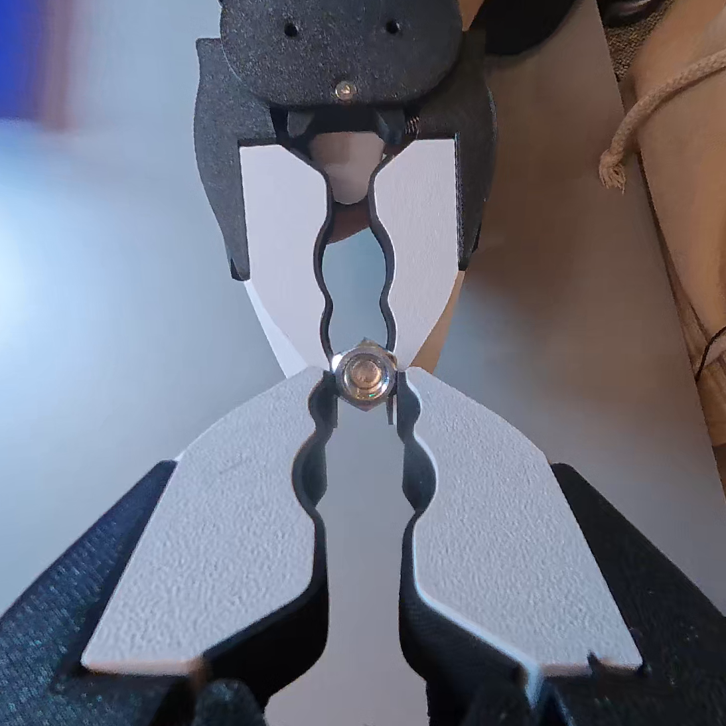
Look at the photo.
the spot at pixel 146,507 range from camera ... 0.083 m
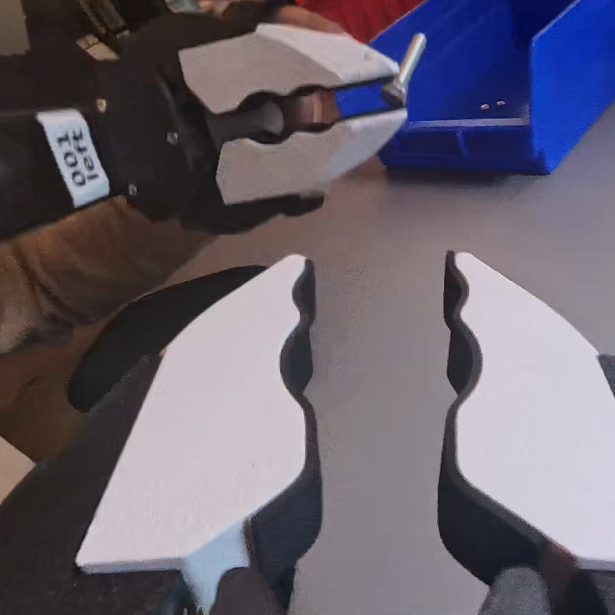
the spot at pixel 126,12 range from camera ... 2.766 m
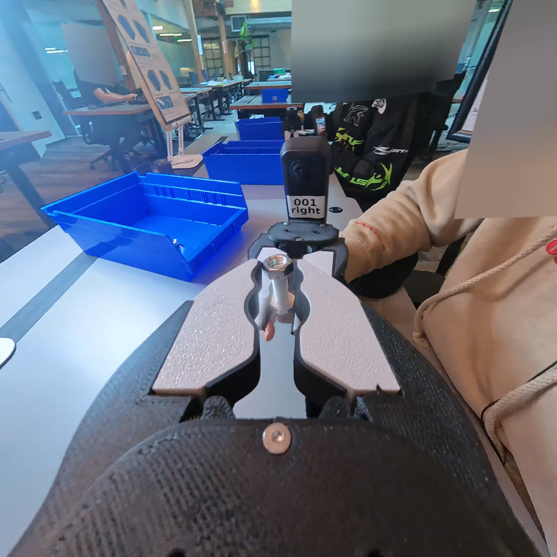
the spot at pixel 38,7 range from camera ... 3.807 m
